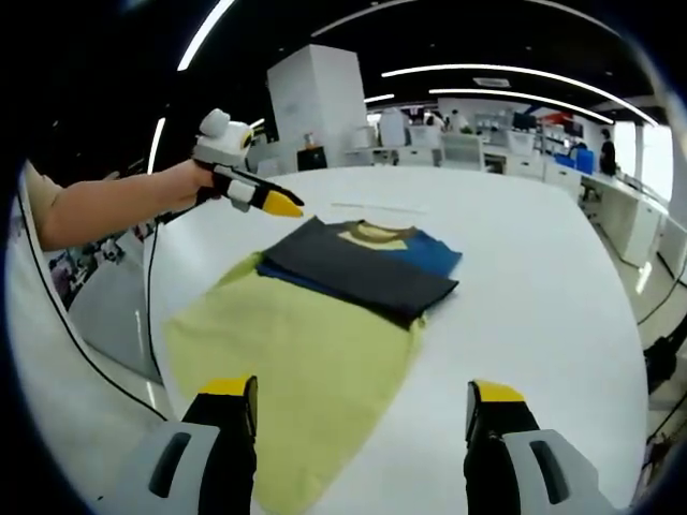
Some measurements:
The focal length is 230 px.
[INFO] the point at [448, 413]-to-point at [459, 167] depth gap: 175.0 cm
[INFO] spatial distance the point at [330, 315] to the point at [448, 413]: 16.9 cm
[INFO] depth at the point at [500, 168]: 178.2 cm
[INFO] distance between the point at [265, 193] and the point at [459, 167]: 220.3 cm
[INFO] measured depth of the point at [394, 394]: 17.0 cm
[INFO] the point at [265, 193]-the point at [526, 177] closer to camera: the point at [265, 193]
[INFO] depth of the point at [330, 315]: 26.5 cm
